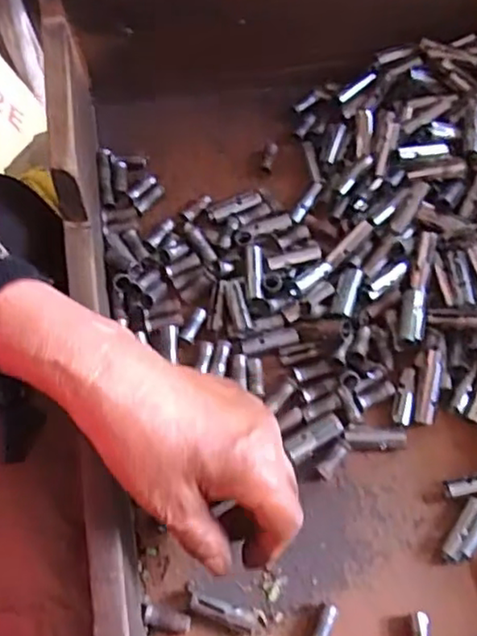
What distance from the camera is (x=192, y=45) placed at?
1.737 ft

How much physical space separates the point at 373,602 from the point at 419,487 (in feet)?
0.230

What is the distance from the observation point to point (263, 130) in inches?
19.23

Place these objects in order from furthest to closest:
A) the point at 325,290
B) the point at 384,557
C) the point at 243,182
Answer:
the point at 243,182 > the point at 325,290 > the point at 384,557

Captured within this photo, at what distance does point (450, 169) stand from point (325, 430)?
0.192 metres

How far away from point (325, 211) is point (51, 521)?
0.272 metres

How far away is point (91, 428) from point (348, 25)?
375 mm

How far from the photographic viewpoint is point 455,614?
349 mm

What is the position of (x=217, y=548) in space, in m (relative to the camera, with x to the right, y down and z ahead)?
(-0.010, 0.113, 0.314)

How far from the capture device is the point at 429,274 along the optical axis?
0.405 metres

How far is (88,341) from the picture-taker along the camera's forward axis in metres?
0.295

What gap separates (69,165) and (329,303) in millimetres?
180

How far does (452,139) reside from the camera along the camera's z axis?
43.5 cm

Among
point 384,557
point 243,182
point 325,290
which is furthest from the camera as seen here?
point 243,182

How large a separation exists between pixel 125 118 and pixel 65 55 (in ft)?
0.317

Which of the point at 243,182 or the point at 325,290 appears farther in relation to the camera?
the point at 243,182

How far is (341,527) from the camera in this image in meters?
0.369

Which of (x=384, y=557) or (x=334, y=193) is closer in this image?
(x=384, y=557)

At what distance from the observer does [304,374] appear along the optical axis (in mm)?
401

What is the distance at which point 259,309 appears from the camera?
0.416m

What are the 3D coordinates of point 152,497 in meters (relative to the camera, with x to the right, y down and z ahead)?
(-0.038, 0.082, 0.290)

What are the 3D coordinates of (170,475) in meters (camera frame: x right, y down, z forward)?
(-0.030, 0.070, 0.285)
